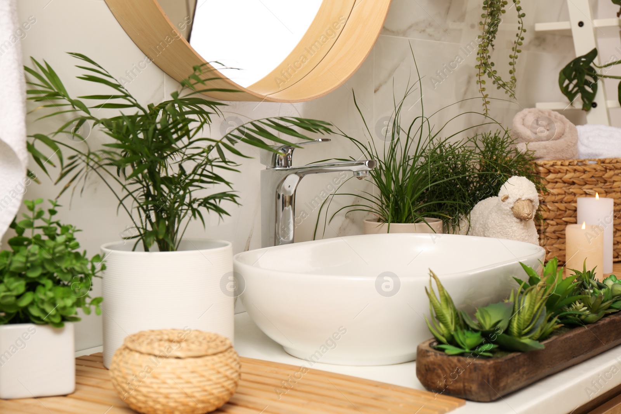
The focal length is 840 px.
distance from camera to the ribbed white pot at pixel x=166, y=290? Somewhere near 99.6 cm.
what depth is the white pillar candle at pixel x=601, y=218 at Around 154.4 cm.
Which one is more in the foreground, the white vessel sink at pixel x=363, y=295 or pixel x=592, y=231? Going with the white vessel sink at pixel x=363, y=295.
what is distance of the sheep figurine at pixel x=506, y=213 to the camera Maybe 144.2 cm.
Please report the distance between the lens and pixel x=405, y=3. Close to 159.5 cm.
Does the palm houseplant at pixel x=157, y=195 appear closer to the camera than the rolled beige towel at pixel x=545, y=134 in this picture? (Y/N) Y
